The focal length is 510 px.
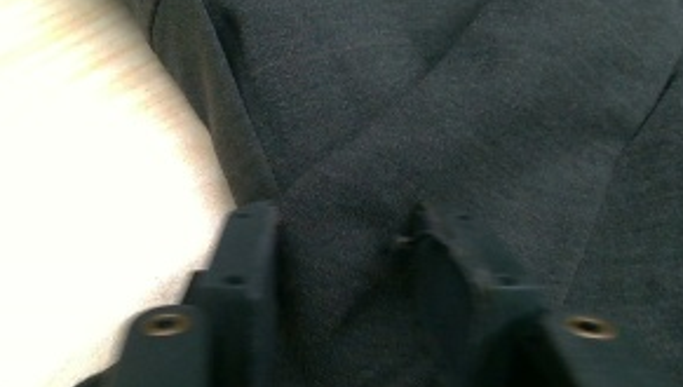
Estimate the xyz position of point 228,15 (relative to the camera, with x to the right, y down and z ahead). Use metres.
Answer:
(-0.030, -0.046, 0.133)

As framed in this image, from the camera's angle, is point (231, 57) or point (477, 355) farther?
point (231, 57)

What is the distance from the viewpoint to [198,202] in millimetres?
129

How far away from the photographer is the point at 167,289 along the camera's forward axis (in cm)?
11.8

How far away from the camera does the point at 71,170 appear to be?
0.425 ft

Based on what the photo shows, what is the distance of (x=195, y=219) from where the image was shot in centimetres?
12.9

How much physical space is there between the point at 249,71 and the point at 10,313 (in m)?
0.080

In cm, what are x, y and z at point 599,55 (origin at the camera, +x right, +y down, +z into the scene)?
(6.6, -3.6, 13.8)

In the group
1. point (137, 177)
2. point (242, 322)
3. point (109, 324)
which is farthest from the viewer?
point (137, 177)

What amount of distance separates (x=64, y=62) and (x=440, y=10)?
0.117 m

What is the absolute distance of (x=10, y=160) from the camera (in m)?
0.127

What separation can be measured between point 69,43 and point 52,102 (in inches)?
0.94

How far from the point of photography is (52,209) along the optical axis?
0.123m

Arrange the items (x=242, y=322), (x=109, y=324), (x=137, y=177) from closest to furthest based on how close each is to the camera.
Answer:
(x=242, y=322), (x=109, y=324), (x=137, y=177)

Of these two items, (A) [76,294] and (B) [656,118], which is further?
(B) [656,118]

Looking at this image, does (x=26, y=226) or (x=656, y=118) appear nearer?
(x=26, y=226)

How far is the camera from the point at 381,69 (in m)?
0.137

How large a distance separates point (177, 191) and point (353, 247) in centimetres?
5.5

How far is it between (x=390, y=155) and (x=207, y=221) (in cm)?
4.9

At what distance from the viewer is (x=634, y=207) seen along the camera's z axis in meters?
0.124

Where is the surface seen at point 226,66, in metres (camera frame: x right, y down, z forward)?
(-0.028, -0.031, 0.124)

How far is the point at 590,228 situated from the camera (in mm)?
122
